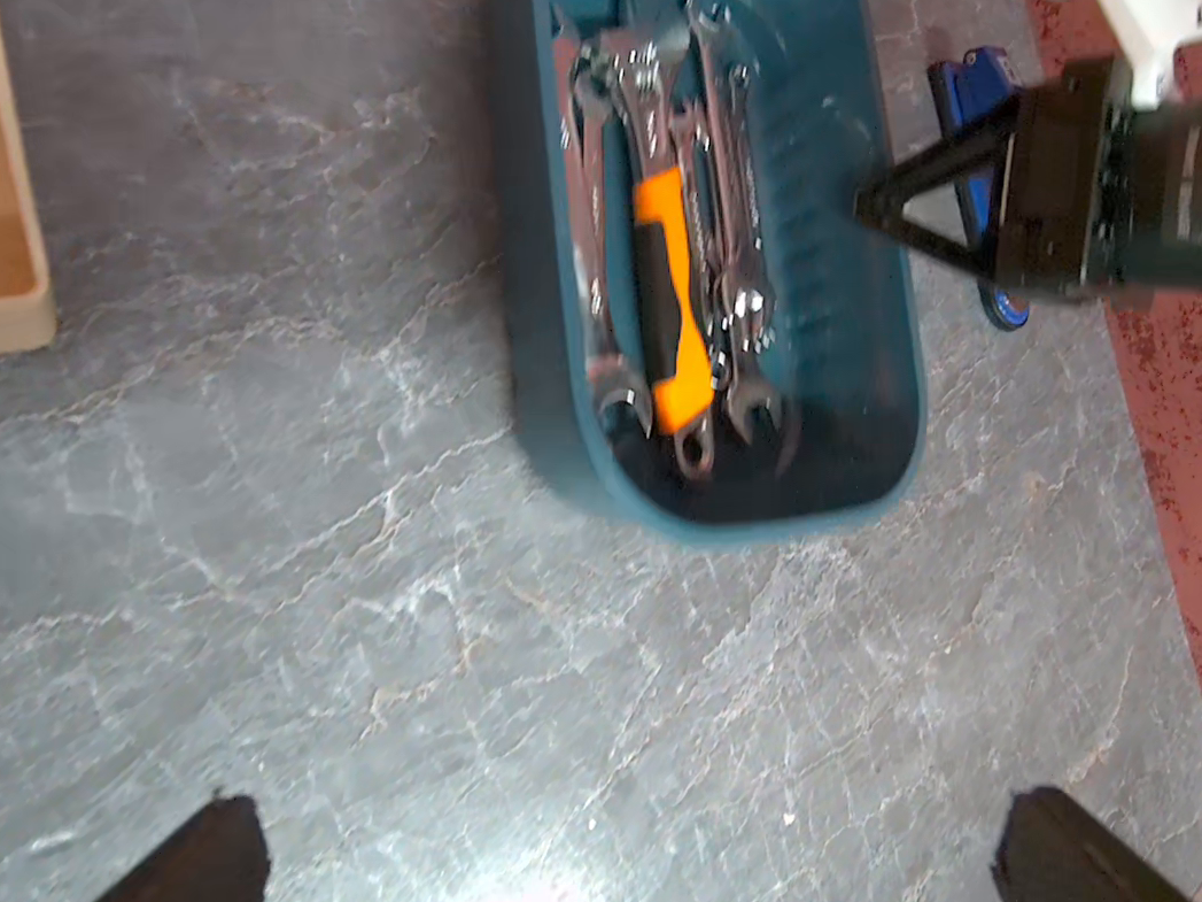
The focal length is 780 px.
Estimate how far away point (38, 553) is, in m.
0.201
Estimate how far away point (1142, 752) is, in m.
0.484
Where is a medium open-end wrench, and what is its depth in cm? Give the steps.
Position in the image: (584, 113)
Edge pixels: (565, 16), (621, 407)
Size in pixels = sqrt((621 - 565)**2 + (407 - 16)**2) = 395 px
Real size ~ 15.6 cm
Distance from the camera = focal length * real size / size in pixels = 780 * 15.6 / 395 = 30.8 cm
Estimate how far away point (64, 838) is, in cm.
19.3
